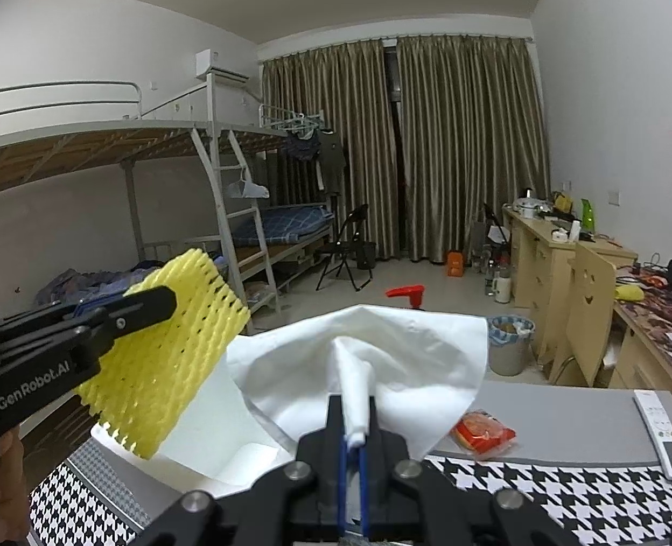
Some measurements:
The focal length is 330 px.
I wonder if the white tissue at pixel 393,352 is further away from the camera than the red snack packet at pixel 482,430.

No

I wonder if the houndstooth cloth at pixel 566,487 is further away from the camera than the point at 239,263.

No

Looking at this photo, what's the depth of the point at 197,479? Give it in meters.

Roughly 0.148 meters

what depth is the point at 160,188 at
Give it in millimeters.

Roughly 2584 millimeters

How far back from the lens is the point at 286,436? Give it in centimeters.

Roughly 11.5 centimeters

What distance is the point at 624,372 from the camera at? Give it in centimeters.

Roughly 61.3 centimeters

